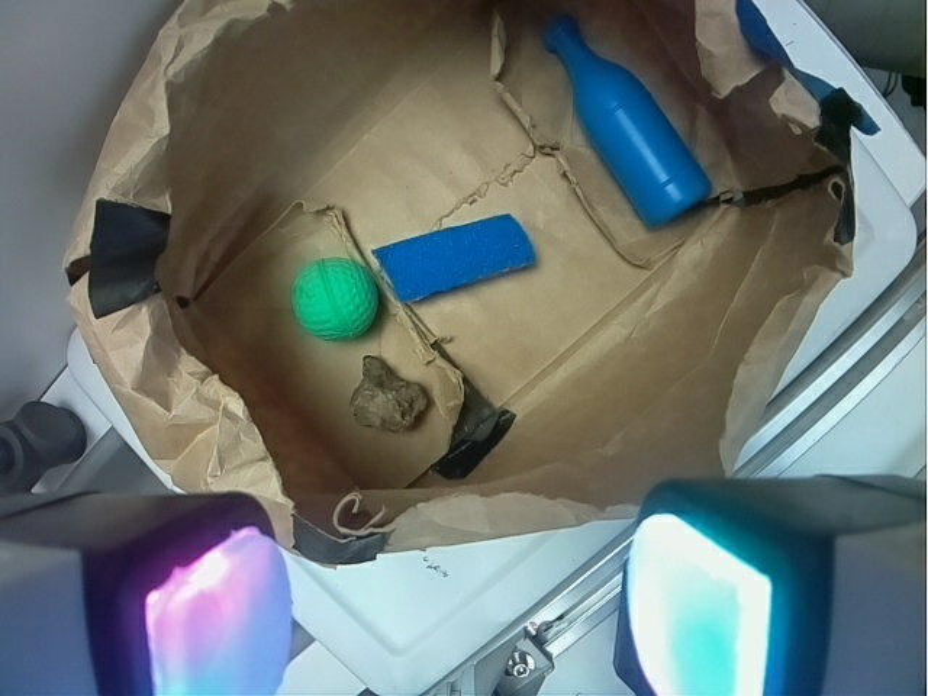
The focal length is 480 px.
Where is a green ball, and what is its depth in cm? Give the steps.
Location: (337, 297)
Edges: (292, 299), (379, 299)
Span in the image = 379 − 292 = 87 px
Real span ≈ 3.9 cm
Depth = focal length × real span ÷ span in the image = 480 × 3.9 ÷ 87 = 21.5 cm
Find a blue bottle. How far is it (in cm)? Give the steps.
Location: (627, 122)
Edges: (588, 137), (652, 96)
Span in the image = √((652 − 588)² + (137 − 96)²) = 76 px
Real span ≈ 3.2 cm
Depth = focal length × real span ÷ span in the image = 480 × 3.2 ÷ 76 = 20.2 cm
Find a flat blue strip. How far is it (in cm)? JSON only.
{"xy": [454, 258], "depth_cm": 22.5}
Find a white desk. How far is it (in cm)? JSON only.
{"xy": [437, 603], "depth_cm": 26.5}
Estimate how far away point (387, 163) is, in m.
0.245
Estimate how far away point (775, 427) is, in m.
0.244
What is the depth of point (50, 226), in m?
0.207
